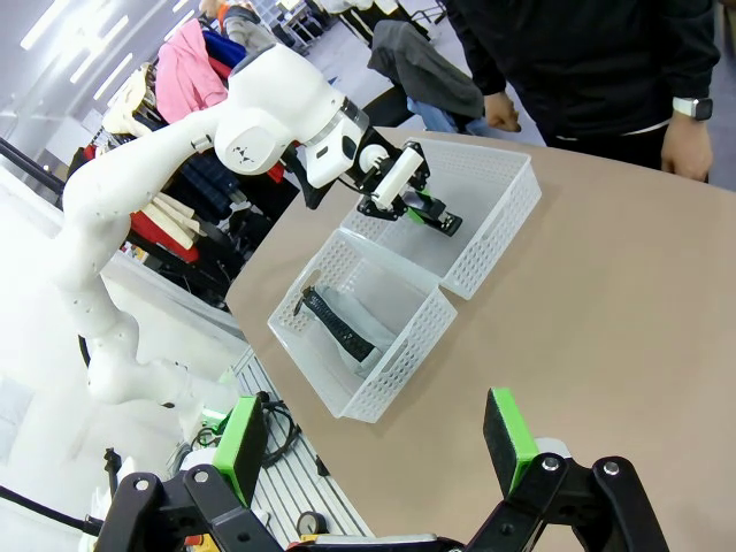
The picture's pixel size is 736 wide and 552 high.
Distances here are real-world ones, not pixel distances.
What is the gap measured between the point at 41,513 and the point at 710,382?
961mm

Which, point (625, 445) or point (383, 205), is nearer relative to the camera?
point (625, 445)

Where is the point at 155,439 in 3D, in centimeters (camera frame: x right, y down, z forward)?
(-112.5, 82.4, 190.5)

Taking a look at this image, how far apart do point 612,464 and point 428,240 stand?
602 mm

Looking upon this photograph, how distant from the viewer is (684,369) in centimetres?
32.6

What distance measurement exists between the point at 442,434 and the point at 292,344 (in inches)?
11.91

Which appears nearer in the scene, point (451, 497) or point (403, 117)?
point (451, 497)

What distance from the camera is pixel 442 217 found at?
24.27 inches

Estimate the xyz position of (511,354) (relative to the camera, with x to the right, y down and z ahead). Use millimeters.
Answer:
(171, 85, 476)

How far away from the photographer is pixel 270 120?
1.560 feet

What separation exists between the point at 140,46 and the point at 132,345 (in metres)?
4.181

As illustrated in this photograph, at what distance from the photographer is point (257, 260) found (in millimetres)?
1070

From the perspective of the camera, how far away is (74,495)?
5.252 feet

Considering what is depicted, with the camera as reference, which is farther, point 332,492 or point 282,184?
point 282,184

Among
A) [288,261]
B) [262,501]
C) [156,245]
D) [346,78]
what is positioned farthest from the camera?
[346,78]

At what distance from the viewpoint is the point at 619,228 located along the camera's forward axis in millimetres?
452

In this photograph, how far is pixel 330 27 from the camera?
5.104 metres

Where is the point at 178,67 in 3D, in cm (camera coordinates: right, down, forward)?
(-85.5, -97.7, 157.2)

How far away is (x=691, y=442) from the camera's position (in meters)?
0.287

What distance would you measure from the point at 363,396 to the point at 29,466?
2.022m

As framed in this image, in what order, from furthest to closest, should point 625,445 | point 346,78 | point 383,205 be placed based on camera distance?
point 346,78
point 383,205
point 625,445

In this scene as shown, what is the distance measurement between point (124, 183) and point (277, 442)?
622mm

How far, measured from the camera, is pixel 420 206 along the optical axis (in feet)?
2.016
